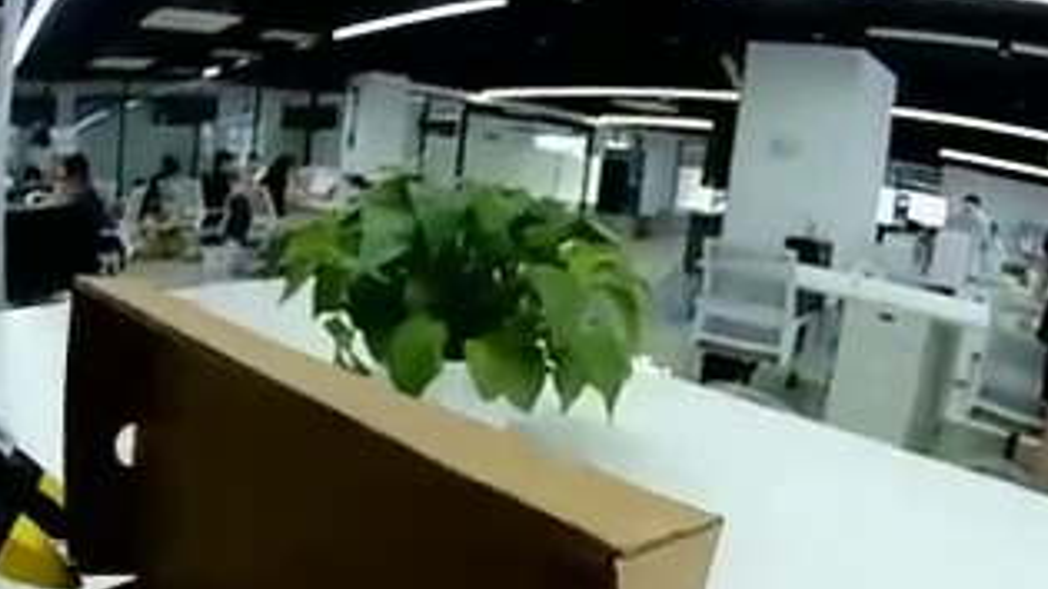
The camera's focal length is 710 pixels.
To fit around the potted green plant at (510, 284), the fingers should spread 6.2 in.
The length of the potted green plant at (510, 284) is about 14.4 in.
